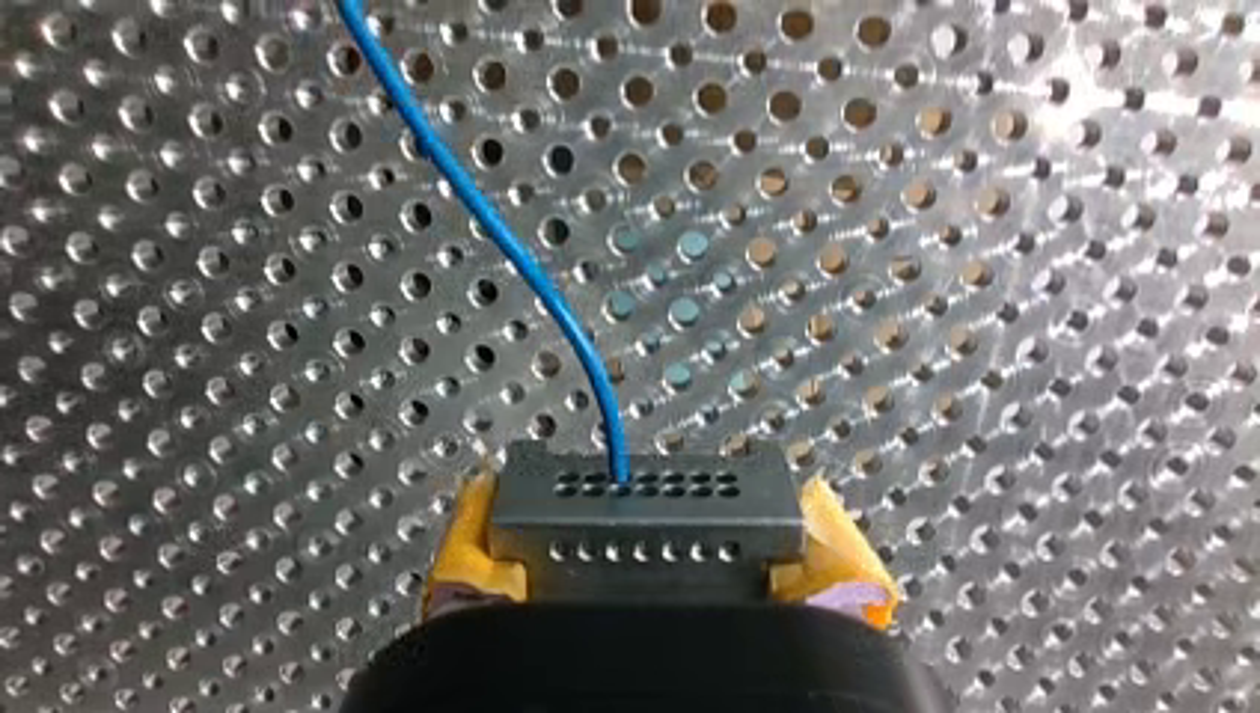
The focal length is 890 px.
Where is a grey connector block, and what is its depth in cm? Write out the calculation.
Pixel: (676, 536)
Opposite edges: (491, 522), (800, 522)
Apparent span = 800 − 491 = 309 px
Real span ≈ 4.4 cm
Depth = focal length × real span / apparent span = 890 × 4.4 / 309 = 12.7 cm
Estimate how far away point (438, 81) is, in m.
0.25
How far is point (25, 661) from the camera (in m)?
0.32
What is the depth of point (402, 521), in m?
0.29
